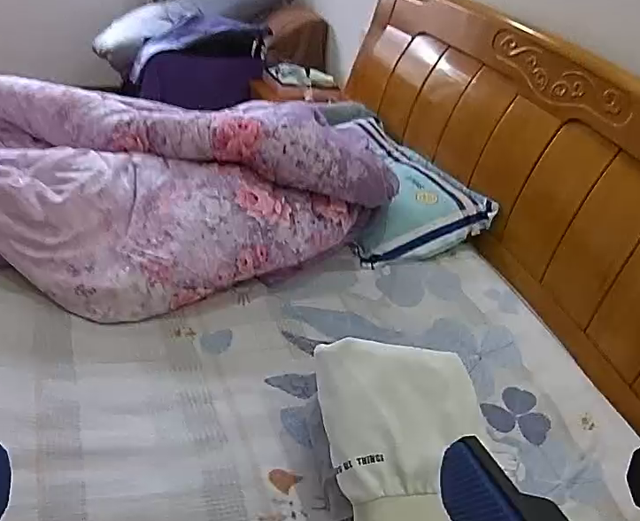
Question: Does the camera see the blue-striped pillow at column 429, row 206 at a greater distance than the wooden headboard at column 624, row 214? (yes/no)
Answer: yes

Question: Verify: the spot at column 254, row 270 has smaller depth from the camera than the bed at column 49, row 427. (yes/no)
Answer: no

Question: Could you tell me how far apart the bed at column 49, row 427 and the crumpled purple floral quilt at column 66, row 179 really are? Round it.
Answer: approx. 20 inches

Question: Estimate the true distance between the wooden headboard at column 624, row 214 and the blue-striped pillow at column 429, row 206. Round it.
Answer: approx. 19 inches

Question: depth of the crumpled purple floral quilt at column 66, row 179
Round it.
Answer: approx. 39 inches

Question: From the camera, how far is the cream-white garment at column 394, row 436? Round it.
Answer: approx. 27 inches

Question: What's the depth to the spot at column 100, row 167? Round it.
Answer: approx. 41 inches

